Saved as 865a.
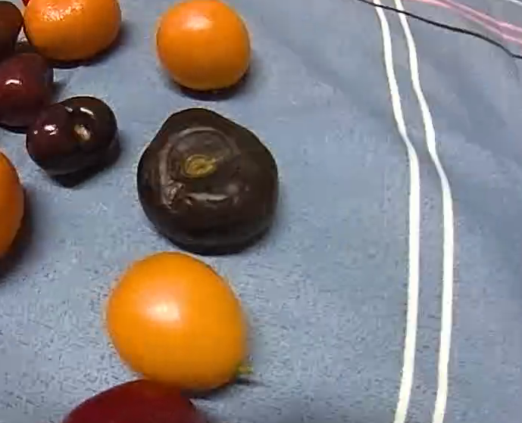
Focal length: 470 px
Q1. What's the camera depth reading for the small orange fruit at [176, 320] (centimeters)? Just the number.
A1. 10.7

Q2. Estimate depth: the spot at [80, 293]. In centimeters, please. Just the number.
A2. 13.6

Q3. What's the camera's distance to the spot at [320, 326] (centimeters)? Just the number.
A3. 14.0

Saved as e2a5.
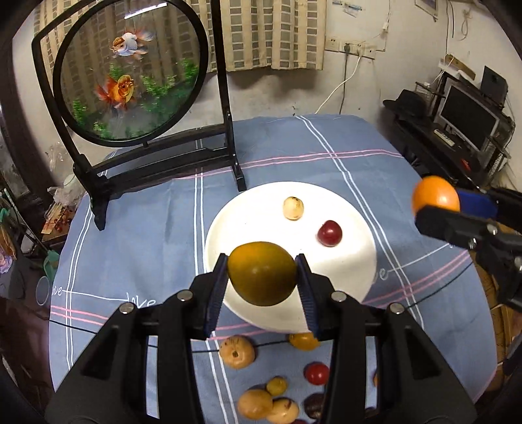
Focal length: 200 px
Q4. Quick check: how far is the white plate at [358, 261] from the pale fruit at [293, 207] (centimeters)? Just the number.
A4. 13.6

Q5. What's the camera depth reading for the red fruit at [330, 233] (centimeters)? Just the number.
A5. 28.7

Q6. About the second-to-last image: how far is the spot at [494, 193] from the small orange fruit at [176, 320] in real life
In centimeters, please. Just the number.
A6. 14.5

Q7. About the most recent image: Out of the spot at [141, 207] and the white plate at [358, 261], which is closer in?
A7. white plate at [358, 261]

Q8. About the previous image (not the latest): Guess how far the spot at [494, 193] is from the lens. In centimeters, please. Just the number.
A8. 18.0

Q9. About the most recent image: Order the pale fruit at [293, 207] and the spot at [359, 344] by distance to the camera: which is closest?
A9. spot at [359, 344]

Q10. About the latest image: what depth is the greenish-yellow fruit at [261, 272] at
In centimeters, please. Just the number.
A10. 9.9

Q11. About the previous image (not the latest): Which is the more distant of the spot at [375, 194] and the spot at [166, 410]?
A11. spot at [375, 194]

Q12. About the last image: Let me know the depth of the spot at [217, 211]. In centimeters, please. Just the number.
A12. 36.9

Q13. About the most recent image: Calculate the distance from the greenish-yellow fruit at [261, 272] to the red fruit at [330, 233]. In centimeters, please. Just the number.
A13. 21.4

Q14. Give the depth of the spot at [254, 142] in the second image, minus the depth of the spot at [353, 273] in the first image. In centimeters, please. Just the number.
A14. 33.3

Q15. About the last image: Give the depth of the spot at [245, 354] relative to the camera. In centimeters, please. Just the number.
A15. 19.5

